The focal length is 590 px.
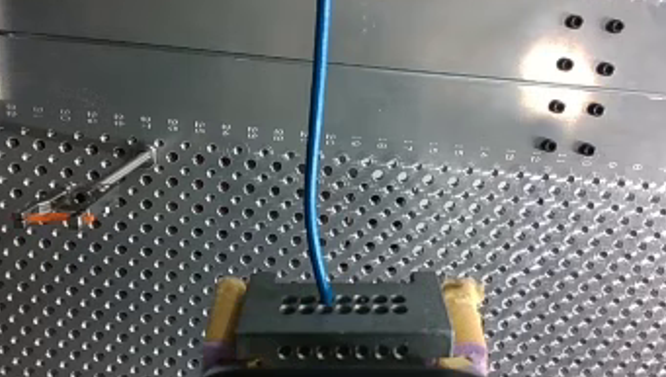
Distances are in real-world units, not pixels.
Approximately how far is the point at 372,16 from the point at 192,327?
28.9 cm

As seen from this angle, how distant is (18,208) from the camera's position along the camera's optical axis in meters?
0.465

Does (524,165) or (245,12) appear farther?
(524,165)

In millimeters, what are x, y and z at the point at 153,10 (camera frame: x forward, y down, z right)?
(427, -126, -128)

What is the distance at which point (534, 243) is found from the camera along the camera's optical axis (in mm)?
475

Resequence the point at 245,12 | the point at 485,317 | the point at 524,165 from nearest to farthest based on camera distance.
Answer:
the point at 245,12, the point at 524,165, the point at 485,317

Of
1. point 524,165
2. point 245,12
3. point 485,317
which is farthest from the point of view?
point 485,317

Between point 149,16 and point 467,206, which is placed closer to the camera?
point 149,16

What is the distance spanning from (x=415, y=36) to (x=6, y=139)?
0.315 m

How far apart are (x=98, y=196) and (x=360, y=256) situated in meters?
0.221

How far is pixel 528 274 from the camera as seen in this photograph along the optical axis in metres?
0.482

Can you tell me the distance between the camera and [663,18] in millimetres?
429

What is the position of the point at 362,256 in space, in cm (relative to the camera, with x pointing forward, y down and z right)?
(47.8, 5.6, 2.4)

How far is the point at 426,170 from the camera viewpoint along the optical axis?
0.459 metres

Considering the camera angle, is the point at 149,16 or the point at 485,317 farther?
the point at 485,317

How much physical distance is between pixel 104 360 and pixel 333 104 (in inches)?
11.51

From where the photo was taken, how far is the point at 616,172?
45.9 centimetres

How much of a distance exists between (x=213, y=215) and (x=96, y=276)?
0.364 feet

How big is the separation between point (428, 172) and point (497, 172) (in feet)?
0.175

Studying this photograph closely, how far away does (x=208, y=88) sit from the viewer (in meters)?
0.441

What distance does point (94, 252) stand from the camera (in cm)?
47.5

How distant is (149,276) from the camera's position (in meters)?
0.484

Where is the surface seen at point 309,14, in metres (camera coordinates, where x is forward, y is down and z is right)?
(0.427, -0.124, -0.017)
